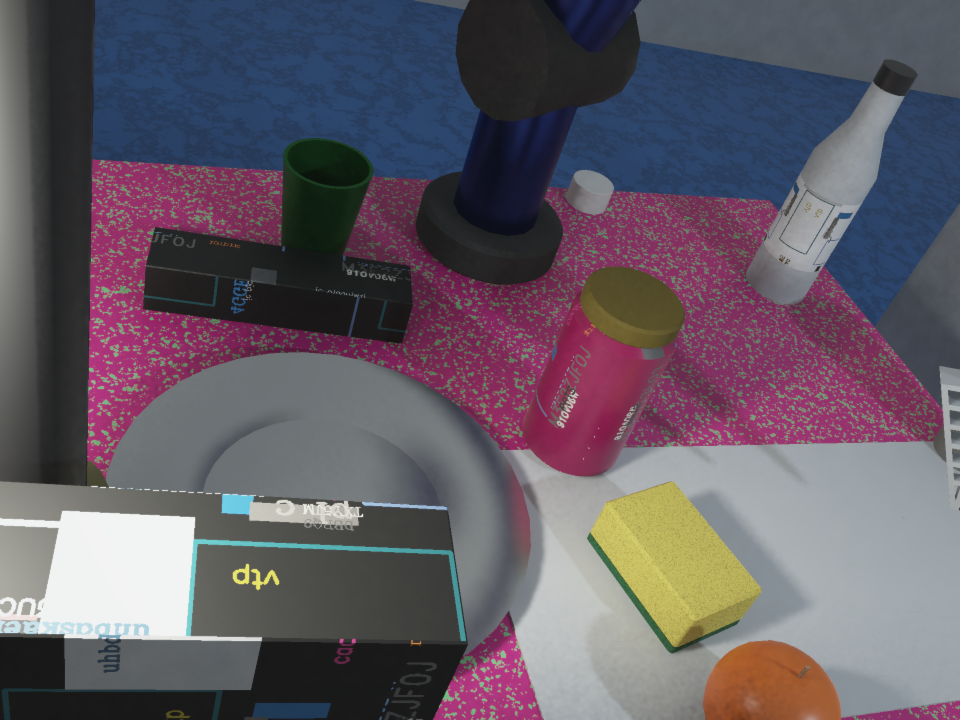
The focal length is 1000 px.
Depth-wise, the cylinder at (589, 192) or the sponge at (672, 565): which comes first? the sponge
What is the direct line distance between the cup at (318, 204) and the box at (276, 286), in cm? 7.2 centimetres
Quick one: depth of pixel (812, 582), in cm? 68.8 centimetres
